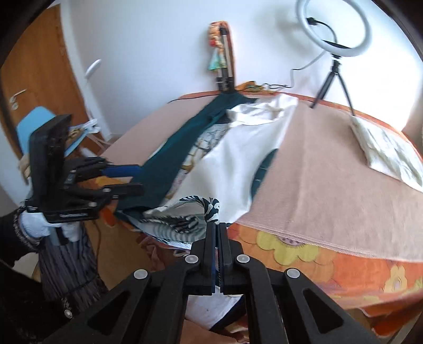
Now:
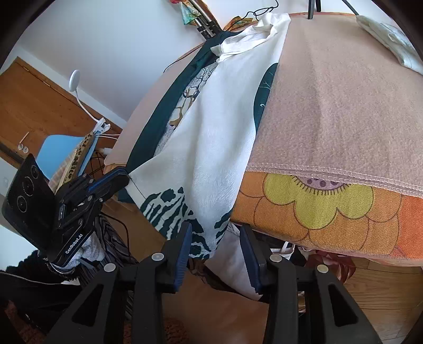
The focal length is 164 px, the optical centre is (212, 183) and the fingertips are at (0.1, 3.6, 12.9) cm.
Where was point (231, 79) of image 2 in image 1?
[238, 149]
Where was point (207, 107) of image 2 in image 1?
[217, 167]
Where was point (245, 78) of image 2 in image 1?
[249, 153]
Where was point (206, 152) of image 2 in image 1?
[213, 205]
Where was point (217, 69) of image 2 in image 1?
[228, 133]
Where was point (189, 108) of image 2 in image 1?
[201, 160]
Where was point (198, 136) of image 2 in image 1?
[208, 191]
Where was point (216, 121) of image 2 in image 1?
[223, 182]
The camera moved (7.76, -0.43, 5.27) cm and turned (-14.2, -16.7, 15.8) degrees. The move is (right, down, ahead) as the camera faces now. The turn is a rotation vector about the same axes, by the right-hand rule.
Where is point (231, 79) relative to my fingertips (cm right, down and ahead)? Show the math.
Same point in image 1: (238, 149)
Lens distortion: noticeable, but triangulation still works here
Without the rotation = (238, 149) rotated by (14.2, 16.7, -15.8) degrees = (277, 83)
Parallax in x = 277 - 231 = 46 px
Pixels from centre = 277 - 212 = 65 px
Depth = (focal length * move right - pixels from centre * move ahead) / parallax = (164 * 7.76 - 65 * 5.27) / 46 = (1272.64 - 342.55) / 46 = 930.09 / 46 = 20.2 cm
Right of the camera ≈ 2.7 cm
Down from the camera ≈ -15.1 cm
From the fingertips = (right, down, depth) - fingertips = (2.7, -15.1, 20.2) - (0.1, 3.6, 12.9) = (2.6, -18.7, 7.3) cm
If I closed now, would that point be between the fingertips? no
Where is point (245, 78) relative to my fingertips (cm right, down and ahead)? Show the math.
Same point in image 1: (249, 153)
Lens distortion: noticeable, but triangulation still works here
Without the rotation = (249, 153) rotated by (14.2, 16.7, -15.8) degrees = (292, 83)
Parallax in x = 292 - 245 = 47 px
Pixels from centre = 292 - 212 = 80 px
Depth = (focal length * move right - pixels from centre * move ahead) / parallax = (164 * 7.76 - 80 * 5.27) / 47 = (1272.64 - 421.6) / 47 = 851.04 / 47 = 18.1 cm
Right of the camera ≈ 4.3 cm
Down from the camera ≈ -13.9 cm
From the fingertips = (right, down, depth) - fingertips = (4.3, -13.9, 18.1) - (0.1, 3.6, 12.9) = (4.2, -17.5, 5.2) cm
If I closed now, would that point be between the fingertips? no
